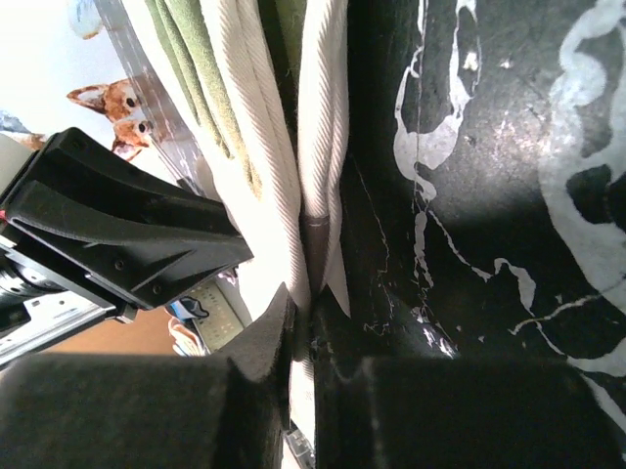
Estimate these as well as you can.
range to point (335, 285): 14 centimetres
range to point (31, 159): 22 centimetres
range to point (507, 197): 8 centimetres
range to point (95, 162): 22 centimetres
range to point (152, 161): 76 centimetres
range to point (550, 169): 7 centimetres
